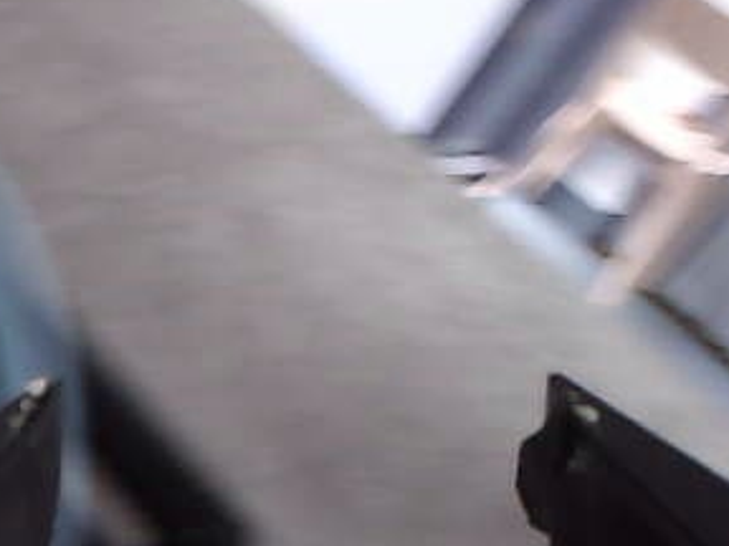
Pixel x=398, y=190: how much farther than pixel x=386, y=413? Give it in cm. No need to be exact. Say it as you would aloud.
Twenty-five centimetres.

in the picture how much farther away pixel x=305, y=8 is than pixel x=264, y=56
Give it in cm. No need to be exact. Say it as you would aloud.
Twenty-five centimetres.

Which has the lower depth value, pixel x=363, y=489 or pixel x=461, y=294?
Pixel x=363, y=489.

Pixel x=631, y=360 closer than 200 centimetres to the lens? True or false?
True.

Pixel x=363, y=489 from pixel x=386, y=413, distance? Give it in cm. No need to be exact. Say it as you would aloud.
Seven centimetres.

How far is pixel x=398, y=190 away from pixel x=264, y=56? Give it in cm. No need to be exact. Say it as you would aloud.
Seventeen centimetres.

